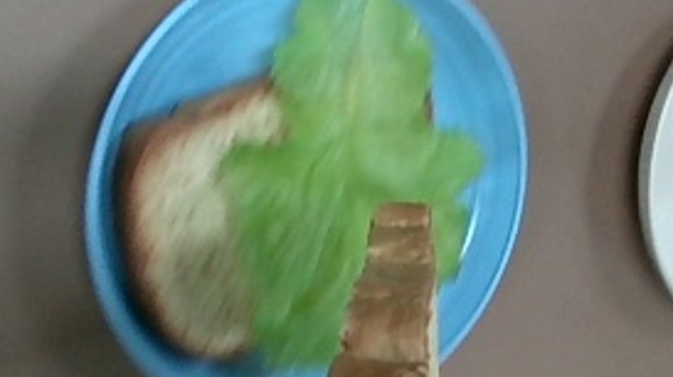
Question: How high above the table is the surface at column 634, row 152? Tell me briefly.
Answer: It's 0.0 inches up.

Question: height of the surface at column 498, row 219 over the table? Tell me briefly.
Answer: Its height is 0.8 inches.

